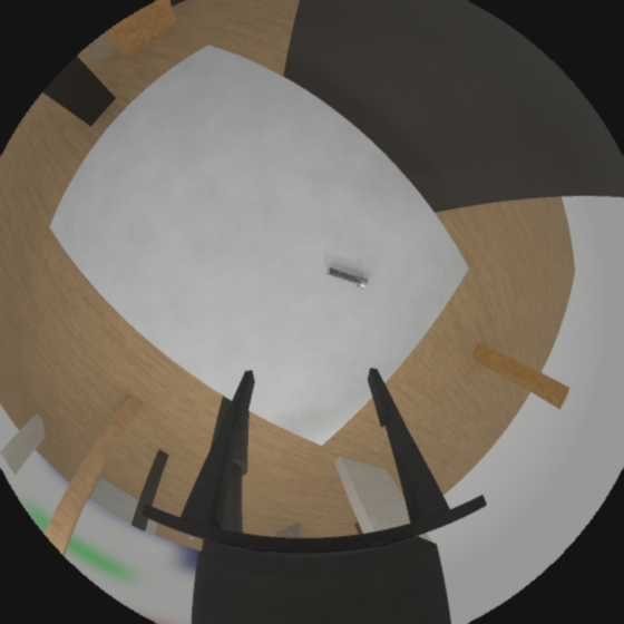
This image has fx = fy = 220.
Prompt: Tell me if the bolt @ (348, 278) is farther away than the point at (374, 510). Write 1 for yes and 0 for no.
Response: 0

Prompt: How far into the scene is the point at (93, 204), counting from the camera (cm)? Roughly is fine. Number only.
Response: 20

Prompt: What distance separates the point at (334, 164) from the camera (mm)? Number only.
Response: 285

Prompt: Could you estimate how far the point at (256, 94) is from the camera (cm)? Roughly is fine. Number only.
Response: 22

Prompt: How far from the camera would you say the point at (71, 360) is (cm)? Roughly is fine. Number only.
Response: 82

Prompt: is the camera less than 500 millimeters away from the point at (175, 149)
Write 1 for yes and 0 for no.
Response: 1

